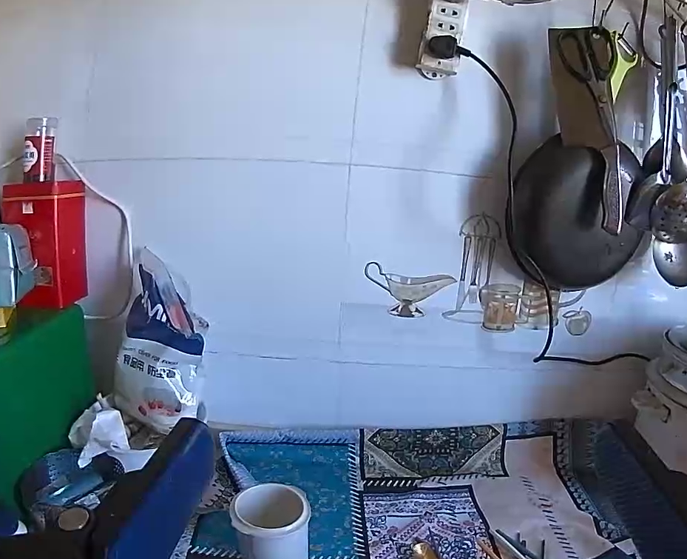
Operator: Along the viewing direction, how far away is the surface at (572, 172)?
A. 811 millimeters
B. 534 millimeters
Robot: B
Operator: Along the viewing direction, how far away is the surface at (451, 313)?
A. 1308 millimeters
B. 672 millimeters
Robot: B
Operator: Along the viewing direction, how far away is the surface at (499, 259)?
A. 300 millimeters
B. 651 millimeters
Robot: B
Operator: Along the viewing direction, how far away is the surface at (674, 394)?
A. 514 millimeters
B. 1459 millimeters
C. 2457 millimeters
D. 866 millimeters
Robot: A
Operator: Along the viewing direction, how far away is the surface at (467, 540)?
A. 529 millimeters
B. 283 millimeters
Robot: A
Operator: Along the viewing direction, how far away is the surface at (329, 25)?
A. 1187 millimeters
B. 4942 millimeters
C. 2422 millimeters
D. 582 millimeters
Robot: D
